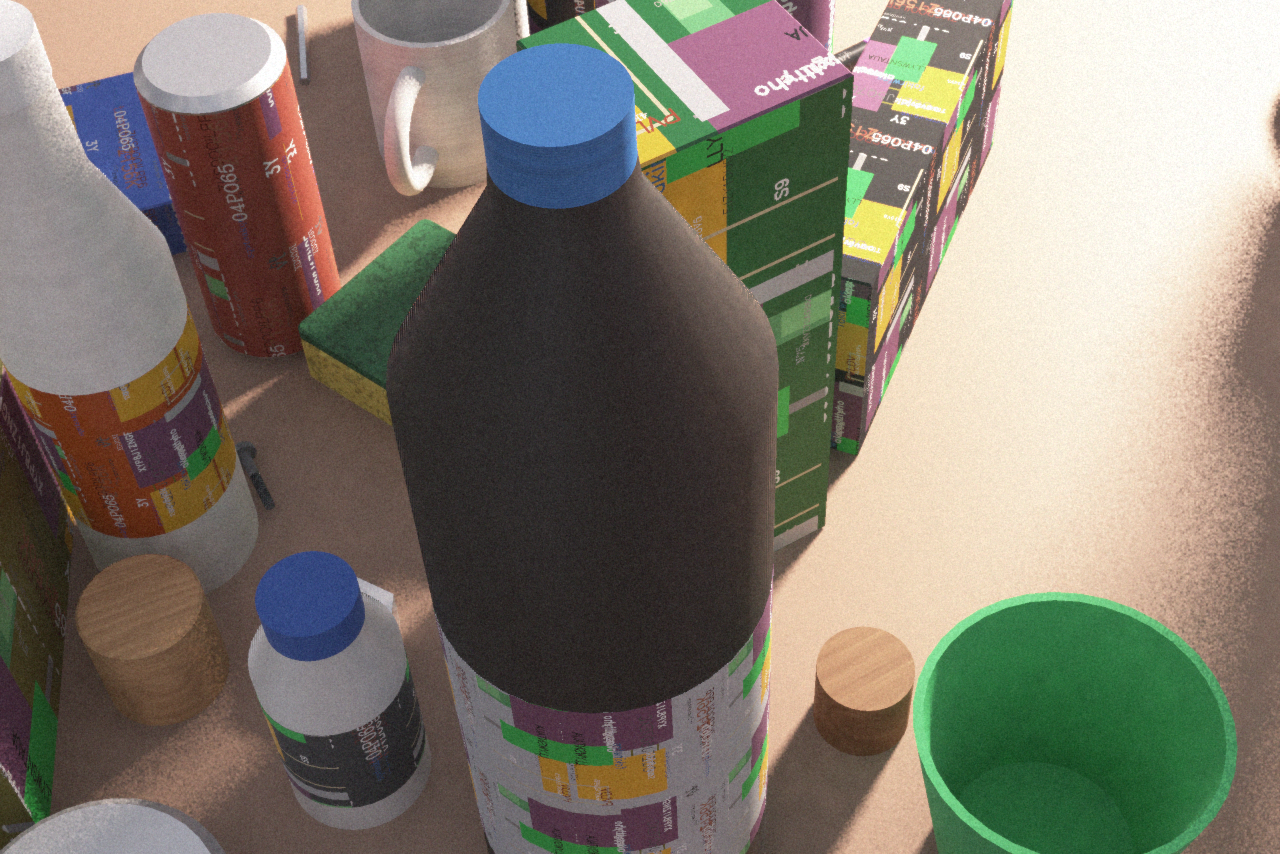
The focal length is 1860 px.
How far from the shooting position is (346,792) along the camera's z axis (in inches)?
22.95

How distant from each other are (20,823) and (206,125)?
0.24 m

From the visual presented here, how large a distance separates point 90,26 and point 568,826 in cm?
53.3

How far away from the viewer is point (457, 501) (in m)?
0.40

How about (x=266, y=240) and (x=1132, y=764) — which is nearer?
(x=1132, y=764)

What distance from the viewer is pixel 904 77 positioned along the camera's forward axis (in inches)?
27.02

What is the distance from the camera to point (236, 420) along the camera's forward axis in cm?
71.5

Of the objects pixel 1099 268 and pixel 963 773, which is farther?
pixel 1099 268

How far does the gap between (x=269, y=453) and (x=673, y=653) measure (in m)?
0.31

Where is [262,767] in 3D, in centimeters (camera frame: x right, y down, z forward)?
(-12.6, 11.3, 61.8)

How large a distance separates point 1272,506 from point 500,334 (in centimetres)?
39.3

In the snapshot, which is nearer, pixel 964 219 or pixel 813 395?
pixel 813 395

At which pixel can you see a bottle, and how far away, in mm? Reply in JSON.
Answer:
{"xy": [337, 693], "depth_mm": 545}

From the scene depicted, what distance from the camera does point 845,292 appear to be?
62.8 cm

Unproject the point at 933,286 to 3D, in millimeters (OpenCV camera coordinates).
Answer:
(118, -56, 745)

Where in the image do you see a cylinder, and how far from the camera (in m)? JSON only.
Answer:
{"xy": [863, 691], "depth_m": 0.594}

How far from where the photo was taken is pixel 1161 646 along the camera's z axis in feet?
1.80

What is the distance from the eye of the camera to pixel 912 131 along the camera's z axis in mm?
667

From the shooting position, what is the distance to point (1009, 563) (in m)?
0.66
